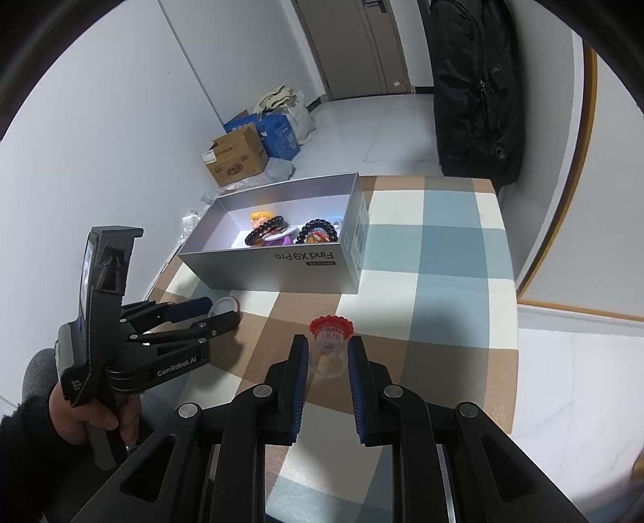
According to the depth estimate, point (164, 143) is 842 millimetres from the camera.
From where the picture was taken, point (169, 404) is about 193 millimetres away.
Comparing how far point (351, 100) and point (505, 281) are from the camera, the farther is point (351, 100).
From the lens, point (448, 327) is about 172 millimetres away.
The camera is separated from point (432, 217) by 242 millimetres.
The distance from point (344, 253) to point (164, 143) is 1198 millimetres.
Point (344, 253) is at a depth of 176 millimetres.
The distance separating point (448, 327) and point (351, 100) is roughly 2516 millimetres.
